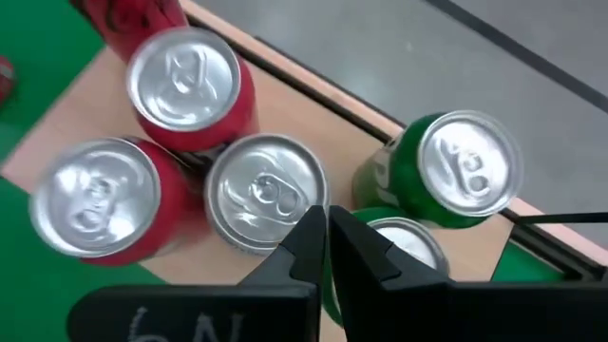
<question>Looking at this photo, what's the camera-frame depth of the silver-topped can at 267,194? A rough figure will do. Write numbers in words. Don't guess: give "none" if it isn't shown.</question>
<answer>six inches</answer>
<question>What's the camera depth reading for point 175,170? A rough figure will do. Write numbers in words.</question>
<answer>six inches</answer>
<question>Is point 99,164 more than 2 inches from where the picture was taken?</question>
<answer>yes</answer>
